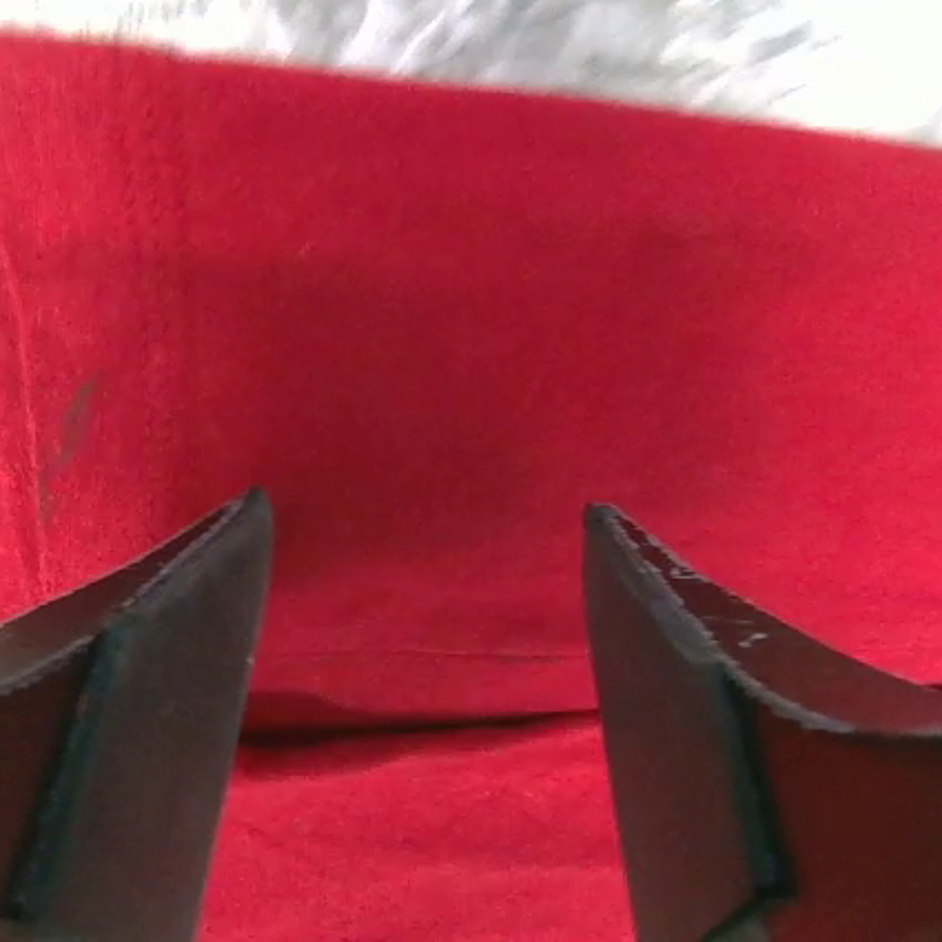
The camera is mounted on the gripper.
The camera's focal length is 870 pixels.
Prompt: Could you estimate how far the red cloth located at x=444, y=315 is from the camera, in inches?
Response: Close to 5.7 inches.

